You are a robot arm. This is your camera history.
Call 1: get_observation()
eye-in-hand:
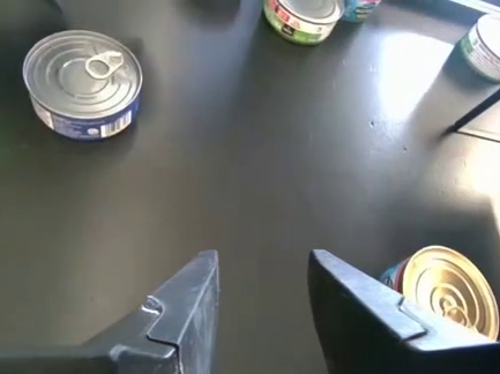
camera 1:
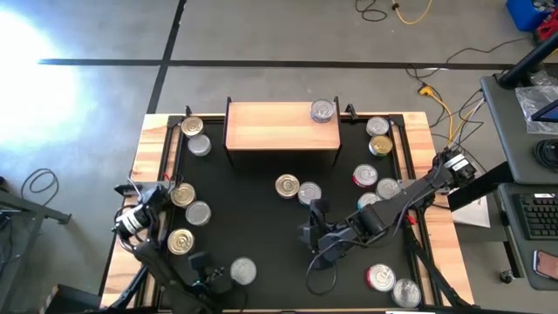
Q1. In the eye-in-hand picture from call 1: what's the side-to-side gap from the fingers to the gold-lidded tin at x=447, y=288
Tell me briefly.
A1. Approximately 15.6 centimetres to the right.

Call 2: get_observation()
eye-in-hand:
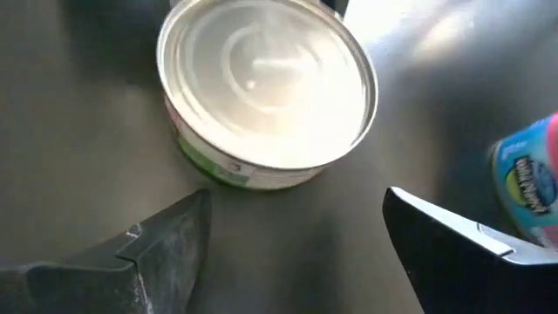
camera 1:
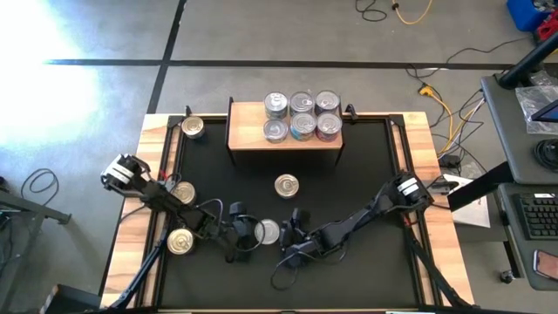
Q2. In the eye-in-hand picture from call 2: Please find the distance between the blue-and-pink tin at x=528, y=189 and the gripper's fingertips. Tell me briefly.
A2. 11.8 centimetres in a straight line.

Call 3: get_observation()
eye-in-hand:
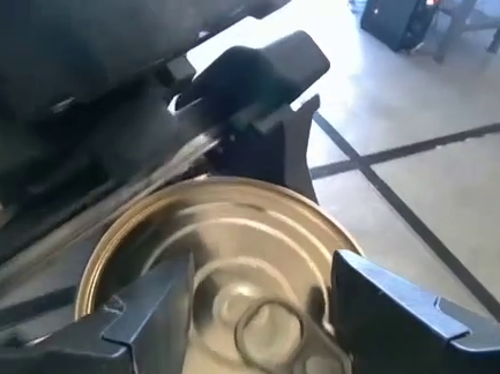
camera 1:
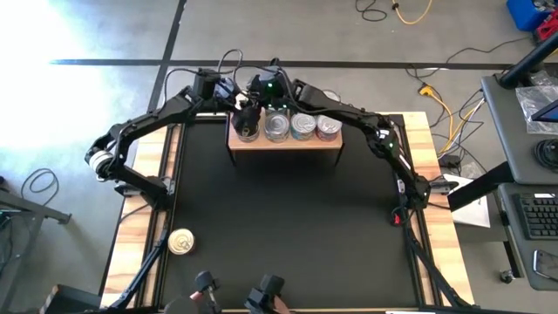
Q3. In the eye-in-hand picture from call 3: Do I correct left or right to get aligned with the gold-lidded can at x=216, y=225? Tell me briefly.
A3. Left, I think.

